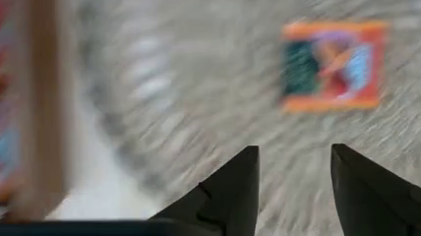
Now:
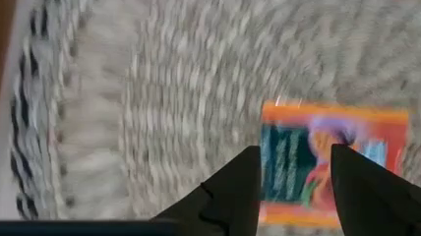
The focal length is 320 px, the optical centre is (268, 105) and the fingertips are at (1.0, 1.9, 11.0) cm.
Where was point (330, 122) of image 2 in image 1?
[330, 35]
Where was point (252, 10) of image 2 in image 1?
out of view
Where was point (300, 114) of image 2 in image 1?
[308, 31]
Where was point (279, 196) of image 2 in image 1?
[297, 92]
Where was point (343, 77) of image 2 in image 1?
out of view
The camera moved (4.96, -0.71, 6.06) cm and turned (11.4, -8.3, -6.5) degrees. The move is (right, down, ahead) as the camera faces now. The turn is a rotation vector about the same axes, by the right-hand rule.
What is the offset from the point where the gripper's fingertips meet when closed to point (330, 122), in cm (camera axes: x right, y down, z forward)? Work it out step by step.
Same point in image 1: (330, 35)
Lens distortion: small
Without the rotation = (330, 35) rotated by (-11.4, 8.3, 6.5) degrees = (382, 108)
Disparity in x = 382 − 330 = 52 px
Pixels from centre = 382 − 268 = 114 px
Depth = (focal length × move right − pixels from centre × move ahead) / disparity = (320 × 4.96 − 114 × 6.06) / 52 = (1587.2 − 690.84) / 52 = 896.36 / 52 = 17.2 cm
Right of the camera = (x − centre x) × depth / focal length = (330 − 268) × 17.2 / 320 = 3.3 cm
Down from the camera = (y − centre y) × depth / focal length = (122 − 105) × 17.2 / 320 = 0.9 cm
From the fingertips = (right, down, depth) − fingertips = (3.3, 0.9, 17.2) − (1.0, 1.9, 11.0) = (2.3, -1.0, 6.2) cm
Between the fingers? no
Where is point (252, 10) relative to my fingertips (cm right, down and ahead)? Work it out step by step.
Same point in image 1: out of view, so can't triangulate
Estimated depth ≈ 17.6 cm
Right of the camera = (x − centre x) × depth / focal length = (252 − 268) × 17.6 / 320 = -0.9 cm
Down from the camera = (y − centre y) × depth / focal length = (10 − 105) × 17.6 / 320 = -5.2 cm
From the fingertips = (right, down, depth) − fingertips = (-0.9, -5.2, 17.6) − (1.0, 1.9, 11.0) = (-1.9, -7.1, 6.6) cm
Between the fingers? no
